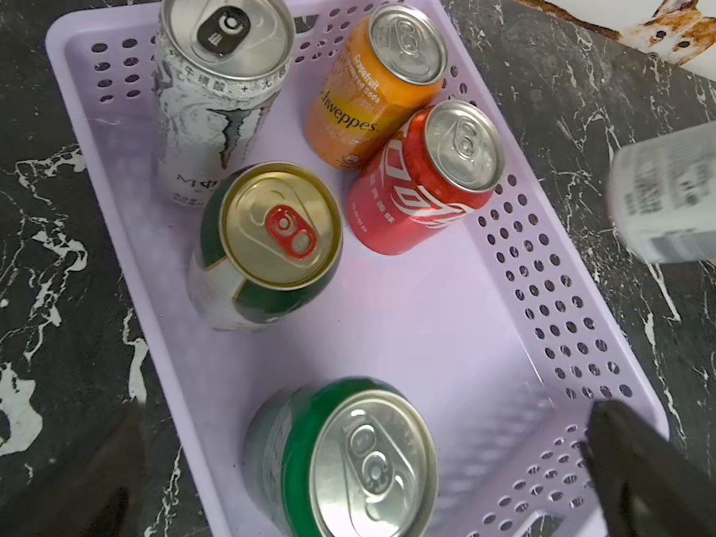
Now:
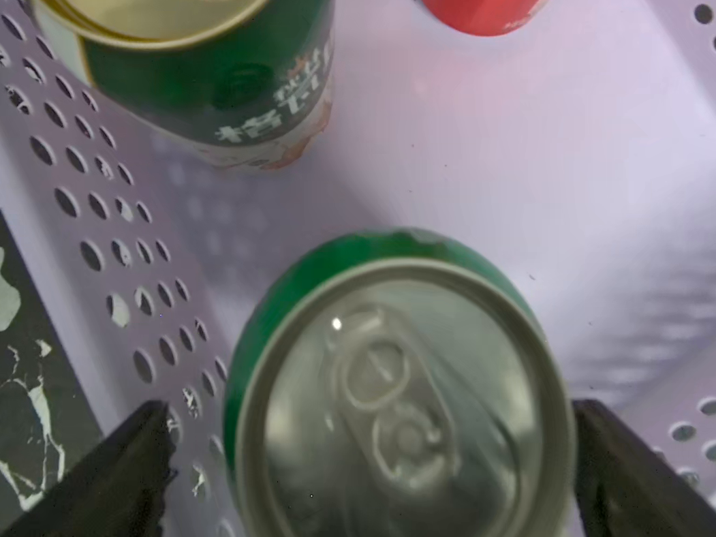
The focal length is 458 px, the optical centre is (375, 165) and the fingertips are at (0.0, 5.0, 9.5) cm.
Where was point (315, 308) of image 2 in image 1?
[341, 409]
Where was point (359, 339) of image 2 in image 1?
[355, 425]
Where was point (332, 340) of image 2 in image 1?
[344, 425]
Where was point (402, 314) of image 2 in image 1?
[373, 416]
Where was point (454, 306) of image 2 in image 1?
[394, 414]
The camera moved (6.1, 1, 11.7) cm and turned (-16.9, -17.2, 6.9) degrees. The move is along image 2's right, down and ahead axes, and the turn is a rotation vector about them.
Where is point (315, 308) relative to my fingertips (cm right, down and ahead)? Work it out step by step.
Same point in image 1: (341, 409)
Lens distortion: small
With the camera's turn undone = (341, 409) rotated by (16.9, 17.2, -6.9) degrees = (497, 253)
Parallax in x = 497 - 315 = 182 px
Pixels from centre = 497 - 375 = 122 px
Depth = (focal length × move right - pixels from centre × move ahead) / parallax = (458 × 6.1 - 122 × 11.7) / 182 = (2793.8 - 1427.4) / 182 = 1366.4 / 182 = 7.5 cm
Right of the camera = (x - centre x) × depth / focal length = (315 - 375) × 7.5 / 458 = -1.0 cm
Down from the camera = (y - centre y) × depth / focal length = (308 - 165) × 7.5 / 458 = 2.3 cm
Offset = (right, down, depth) - fingertips = (-1.0, 2.3, 7.5) - (0.0, 5.0, 9.5) = (-1.0, -2.7, -2.0) cm
Would closing now pinch that exact spot? no
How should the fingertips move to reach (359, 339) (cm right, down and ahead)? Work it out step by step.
Same point in image 1: (355, 425)
Lens distortion: small
With the camera's turn undone = (355, 425) rotated by (16.9, 17.2, -6.9) degrees = (512, 267)
Parallax in x = 512 - 359 = 153 px
Pixels from centre = 512 - 375 = 137 px
Depth = (focal length × move right - pixels from centre × move ahead) / parallax = (458 × 6.1 - 137 × 11.7) / 153 = (2793.8 - 1602.9) / 153 = 1190.9 / 153 = 7.8 cm
Right of the camera ≈ -0.3 cm
Down from the camera ≈ 2.8 cm
Offset = (right, down, depth) - fingertips = (-0.3, 2.8, 7.8) - (0.0, 5.0, 9.5) = (-0.3, -2.2, -1.7) cm
Would closing now pinch that exact spot? no
